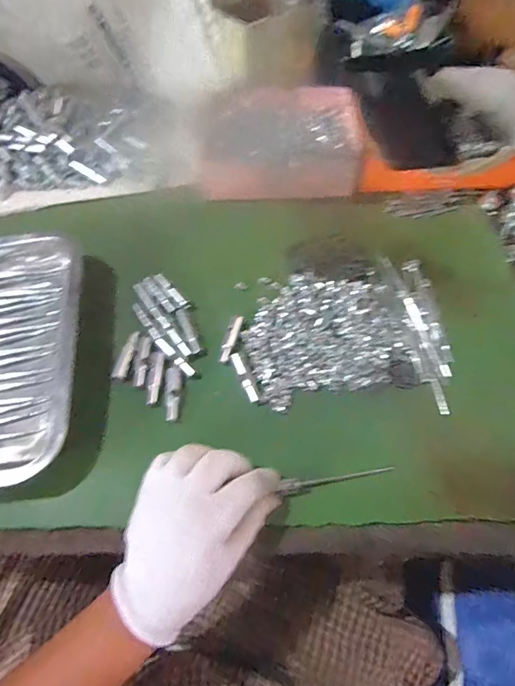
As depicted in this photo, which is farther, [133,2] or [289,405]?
[133,2]

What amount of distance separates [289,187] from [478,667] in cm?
59.2

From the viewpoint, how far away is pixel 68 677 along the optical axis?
0.271 metres

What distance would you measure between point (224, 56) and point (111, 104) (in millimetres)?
166

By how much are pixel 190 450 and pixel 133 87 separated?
53.7 centimetres

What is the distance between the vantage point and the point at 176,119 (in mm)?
561

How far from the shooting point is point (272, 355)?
39.2 centimetres

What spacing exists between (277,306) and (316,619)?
0.311m

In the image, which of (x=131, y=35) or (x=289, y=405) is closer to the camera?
(x=289, y=405)

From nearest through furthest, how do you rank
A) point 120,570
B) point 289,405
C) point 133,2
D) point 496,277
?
1. point 120,570
2. point 289,405
3. point 496,277
4. point 133,2

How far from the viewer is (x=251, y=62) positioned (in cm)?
52.8

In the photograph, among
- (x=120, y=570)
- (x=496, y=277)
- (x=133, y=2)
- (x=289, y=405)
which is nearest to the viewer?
(x=120, y=570)

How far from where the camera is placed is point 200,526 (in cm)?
27.8

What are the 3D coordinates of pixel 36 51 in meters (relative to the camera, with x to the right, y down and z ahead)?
(-0.291, -0.383, 0.521)

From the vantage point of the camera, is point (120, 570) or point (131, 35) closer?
point (120, 570)

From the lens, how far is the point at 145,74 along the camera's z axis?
1.866ft

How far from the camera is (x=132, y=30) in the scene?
1.720 feet

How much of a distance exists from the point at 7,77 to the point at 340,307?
0.567 m

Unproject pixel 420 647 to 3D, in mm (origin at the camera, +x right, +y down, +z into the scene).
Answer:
(164, 309, 433)

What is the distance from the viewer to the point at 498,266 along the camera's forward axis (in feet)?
1.435

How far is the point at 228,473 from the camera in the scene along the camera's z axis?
0.306 meters

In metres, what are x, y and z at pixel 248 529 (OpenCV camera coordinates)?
(-0.007, 0.137, 0.306)

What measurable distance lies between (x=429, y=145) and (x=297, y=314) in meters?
0.323
